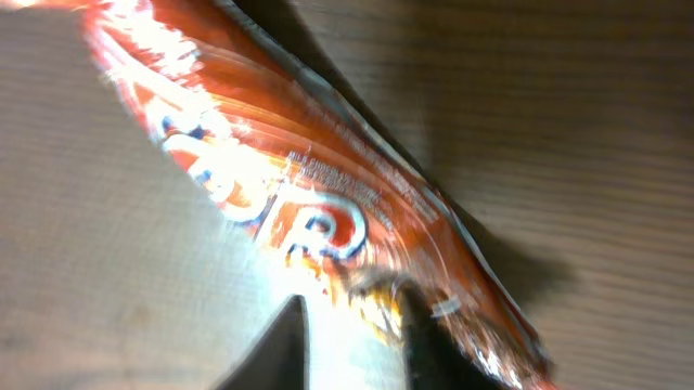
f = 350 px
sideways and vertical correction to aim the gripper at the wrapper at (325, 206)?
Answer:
0.005 m to the left / 0.023 m up
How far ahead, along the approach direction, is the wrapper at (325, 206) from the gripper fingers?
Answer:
About 0.024 m
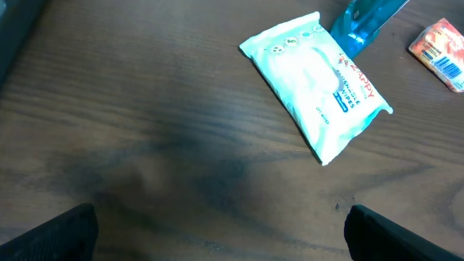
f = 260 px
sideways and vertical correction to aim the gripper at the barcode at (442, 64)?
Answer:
0.245 m to the right / 0.012 m up
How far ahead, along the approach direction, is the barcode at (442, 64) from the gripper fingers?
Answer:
About 0.213 m
